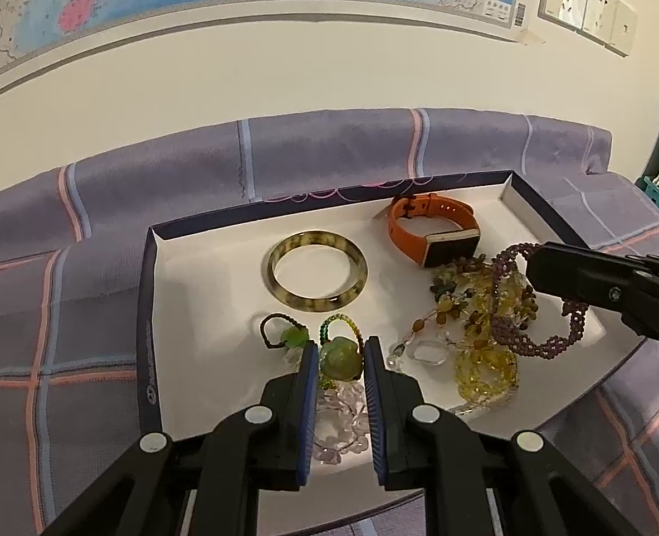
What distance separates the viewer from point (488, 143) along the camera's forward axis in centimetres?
34.4

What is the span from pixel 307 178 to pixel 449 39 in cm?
20.4

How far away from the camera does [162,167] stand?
0.258 m

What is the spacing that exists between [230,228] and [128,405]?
129 millimetres

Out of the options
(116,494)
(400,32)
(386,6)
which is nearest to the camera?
(116,494)

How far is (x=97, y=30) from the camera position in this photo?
17.1 cm

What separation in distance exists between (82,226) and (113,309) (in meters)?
0.132

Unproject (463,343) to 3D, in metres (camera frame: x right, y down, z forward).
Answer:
(0.076, 0.043, 0.181)

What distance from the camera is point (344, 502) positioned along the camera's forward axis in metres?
0.126

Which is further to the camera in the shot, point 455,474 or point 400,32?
point 400,32

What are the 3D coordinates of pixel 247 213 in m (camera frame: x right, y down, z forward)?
(-0.054, -0.036, 0.220)

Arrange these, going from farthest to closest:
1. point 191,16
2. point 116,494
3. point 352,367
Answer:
point 191,16
point 352,367
point 116,494

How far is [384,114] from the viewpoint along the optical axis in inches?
11.87

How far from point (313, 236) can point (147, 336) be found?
0.411 ft

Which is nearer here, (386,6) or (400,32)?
(386,6)

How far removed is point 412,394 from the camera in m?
0.089

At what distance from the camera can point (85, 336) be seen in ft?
0.563

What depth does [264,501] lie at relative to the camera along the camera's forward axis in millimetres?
125

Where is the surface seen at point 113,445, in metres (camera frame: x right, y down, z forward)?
(-0.112, 0.091, 0.133)

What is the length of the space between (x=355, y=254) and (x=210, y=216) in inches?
3.86

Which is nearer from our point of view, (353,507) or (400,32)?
(353,507)

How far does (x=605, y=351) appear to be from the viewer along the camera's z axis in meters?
0.178

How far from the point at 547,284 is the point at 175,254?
0.217m
